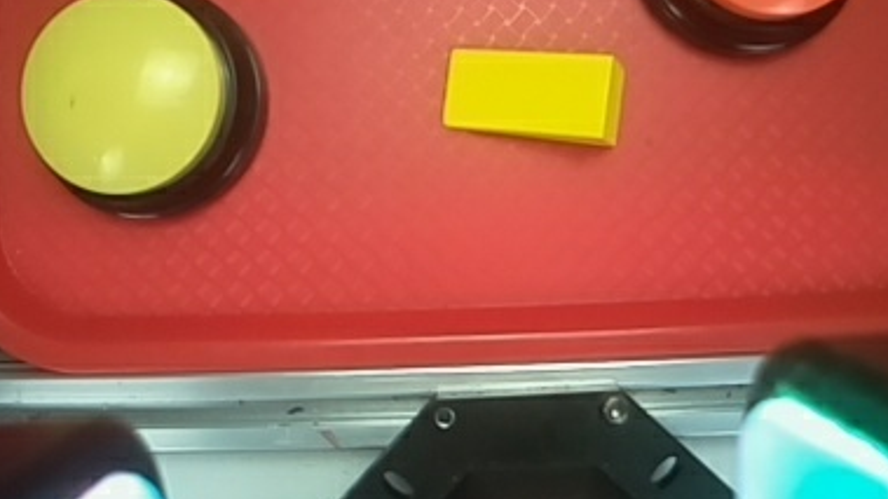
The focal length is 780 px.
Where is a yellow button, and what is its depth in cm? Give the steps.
Pixel: (125, 76)
Endpoints: (49, 166), (195, 21)
Span in the image = sqrt((195 - 49)^2 + (166 - 21)^2) = 206 px
Actual span ≈ 7.0 cm
Depth = focal length * actual span / span in the image = 780 * 7.0 / 206 = 26.5 cm
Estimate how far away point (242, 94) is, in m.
0.27
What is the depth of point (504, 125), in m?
0.28
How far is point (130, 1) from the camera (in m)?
0.26
